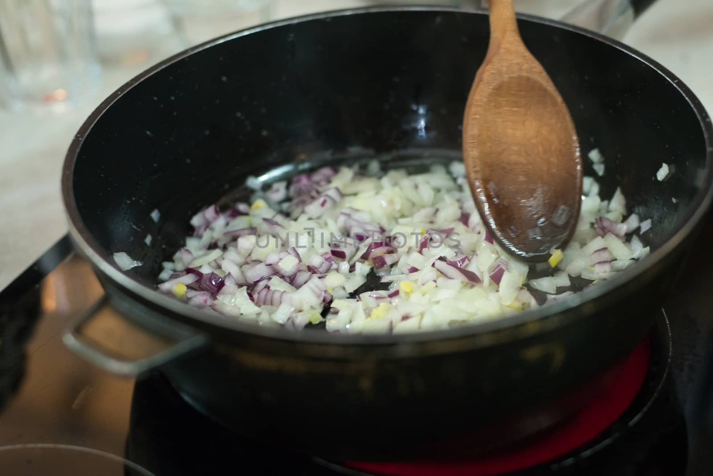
Could you estimate how far the diced purple onion at (456, 272) is from the camera?
[A] 9 cm
[B] 4 cm
[C] 39 cm
[D] 18 cm
C
What's the end-to-end length of the diced purple onion at (456, 272)? Roughly is fine.
2 cm
